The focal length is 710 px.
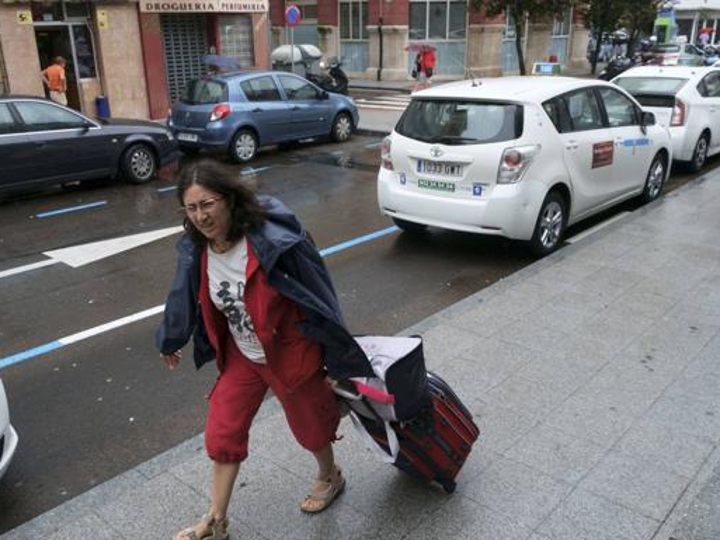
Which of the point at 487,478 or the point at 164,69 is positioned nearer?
the point at 487,478

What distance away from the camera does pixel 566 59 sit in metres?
35.6

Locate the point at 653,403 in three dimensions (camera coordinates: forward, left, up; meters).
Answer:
(4.20, -1.71, -0.78)

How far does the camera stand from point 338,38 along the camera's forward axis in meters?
30.5

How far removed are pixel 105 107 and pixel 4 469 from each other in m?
14.4

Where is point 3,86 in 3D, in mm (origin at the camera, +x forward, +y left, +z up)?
(14761, 7475, 3856)

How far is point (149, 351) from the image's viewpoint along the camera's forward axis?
5297mm

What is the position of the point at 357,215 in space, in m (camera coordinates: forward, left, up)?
(9.27, 0.04, 0.71)

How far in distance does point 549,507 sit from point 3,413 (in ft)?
8.47

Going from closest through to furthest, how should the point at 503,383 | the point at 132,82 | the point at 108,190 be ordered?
1. the point at 503,383
2. the point at 108,190
3. the point at 132,82

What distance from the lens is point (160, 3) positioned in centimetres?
1658

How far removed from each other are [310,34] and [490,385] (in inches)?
1168

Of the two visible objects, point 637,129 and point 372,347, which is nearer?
point 372,347

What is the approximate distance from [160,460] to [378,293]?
3.12 meters

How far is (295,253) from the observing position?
2.71 metres

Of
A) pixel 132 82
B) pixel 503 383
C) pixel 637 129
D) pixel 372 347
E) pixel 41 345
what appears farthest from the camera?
pixel 132 82

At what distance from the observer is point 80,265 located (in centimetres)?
733

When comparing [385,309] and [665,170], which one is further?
[665,170]

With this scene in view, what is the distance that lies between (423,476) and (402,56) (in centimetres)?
2718

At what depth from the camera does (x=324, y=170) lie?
12253 millimetres

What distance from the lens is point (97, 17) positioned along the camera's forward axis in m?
15.8

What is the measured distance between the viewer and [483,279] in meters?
6.86

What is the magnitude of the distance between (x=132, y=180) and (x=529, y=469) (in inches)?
360
